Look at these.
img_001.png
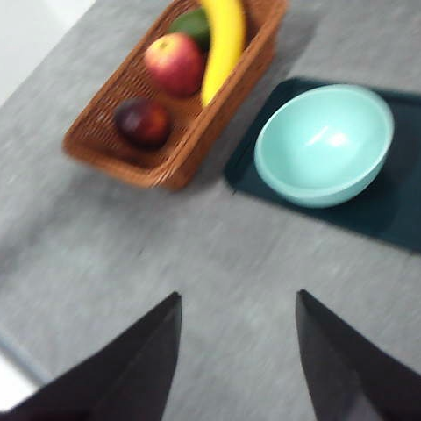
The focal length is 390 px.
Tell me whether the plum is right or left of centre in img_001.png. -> left
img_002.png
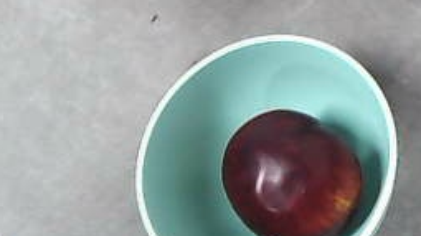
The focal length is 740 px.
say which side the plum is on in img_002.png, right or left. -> right
